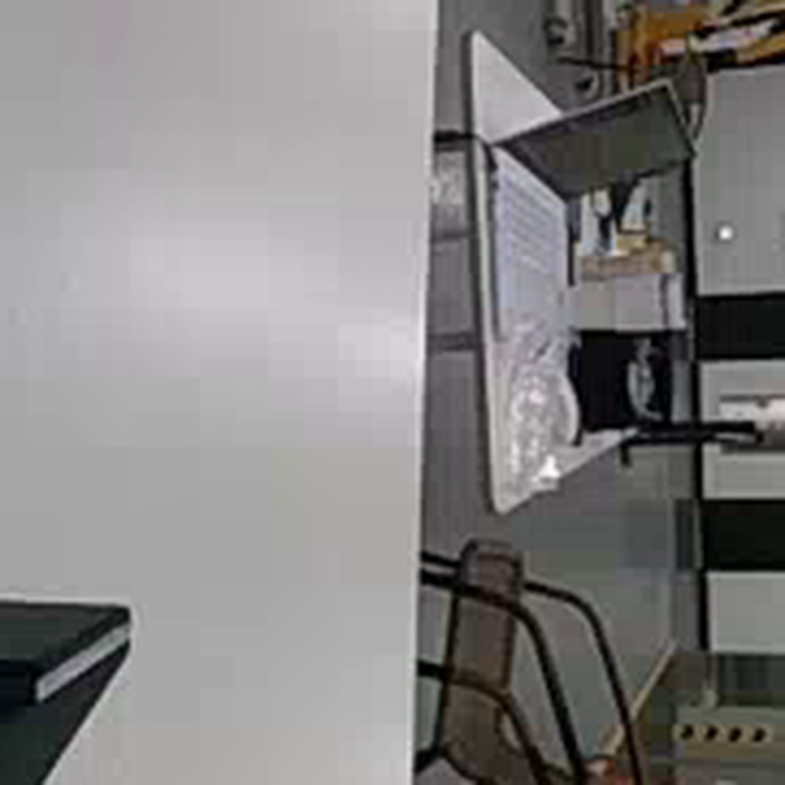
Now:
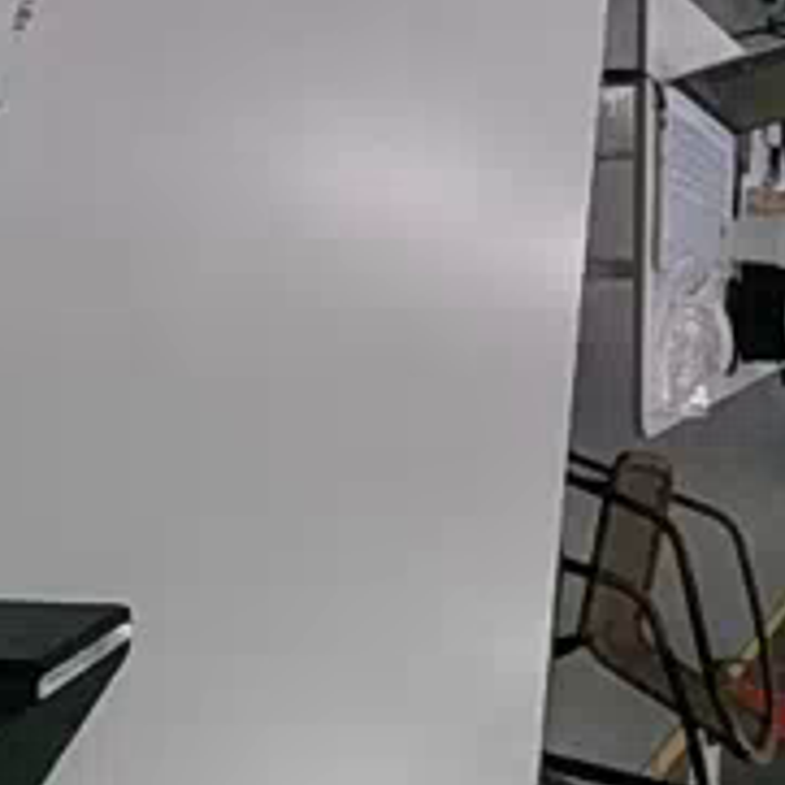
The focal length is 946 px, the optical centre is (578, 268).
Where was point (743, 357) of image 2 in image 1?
[588, 428]
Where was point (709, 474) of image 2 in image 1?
[561, 554]
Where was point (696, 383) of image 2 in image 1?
[545, 454]
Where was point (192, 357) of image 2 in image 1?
out of view
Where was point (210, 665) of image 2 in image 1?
out of view
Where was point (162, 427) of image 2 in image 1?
out of view
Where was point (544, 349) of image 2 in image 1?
[388, 406]
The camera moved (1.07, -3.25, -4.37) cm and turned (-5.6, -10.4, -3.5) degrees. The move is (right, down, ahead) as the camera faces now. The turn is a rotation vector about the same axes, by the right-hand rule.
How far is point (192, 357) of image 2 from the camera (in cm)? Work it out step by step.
Match in image 1: out of view, so can't triangulate
Estimated depth ~ 36.3 cm
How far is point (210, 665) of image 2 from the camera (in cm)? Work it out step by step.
Match in image 1: out of view, so can't triangulate
Estimated depth ~ 38.1 cm
